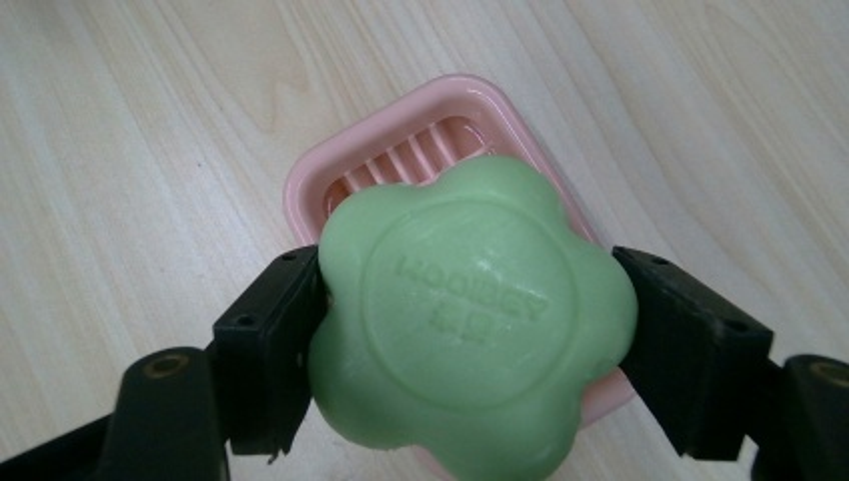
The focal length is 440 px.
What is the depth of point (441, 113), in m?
0.15
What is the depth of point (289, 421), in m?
0.07
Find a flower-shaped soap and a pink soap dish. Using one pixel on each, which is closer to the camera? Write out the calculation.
Flower-shaped soap: at (481, 319), depth ≈ 7.1 cm
Pink soap dish: at (451, 123), depth ≈ 15.5 cm
Comparison: 7.1 < 15.5
Closer to the camera: flower-shaped soap
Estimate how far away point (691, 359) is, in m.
0.07
